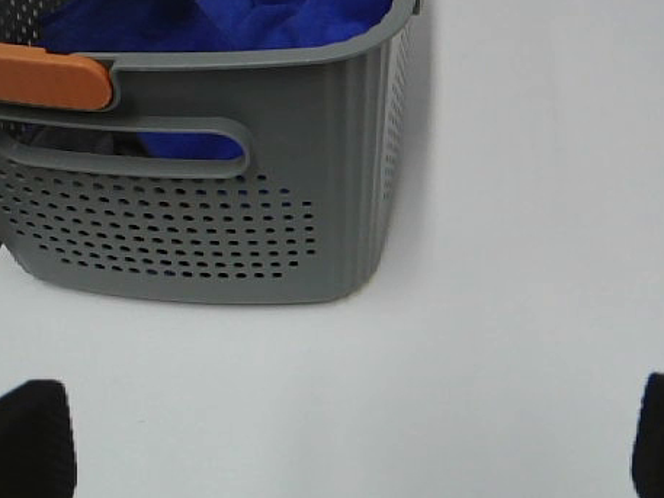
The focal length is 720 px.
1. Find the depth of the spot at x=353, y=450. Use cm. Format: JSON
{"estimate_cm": 38.4}
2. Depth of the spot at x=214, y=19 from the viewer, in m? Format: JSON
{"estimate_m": 0.524}
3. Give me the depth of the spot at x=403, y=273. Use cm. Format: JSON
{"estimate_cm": 45.7}
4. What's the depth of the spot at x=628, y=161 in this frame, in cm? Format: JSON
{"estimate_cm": 51.5}
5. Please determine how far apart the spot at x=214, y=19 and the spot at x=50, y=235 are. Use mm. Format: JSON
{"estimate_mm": 212}
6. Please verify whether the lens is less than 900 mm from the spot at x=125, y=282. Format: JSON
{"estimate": true}
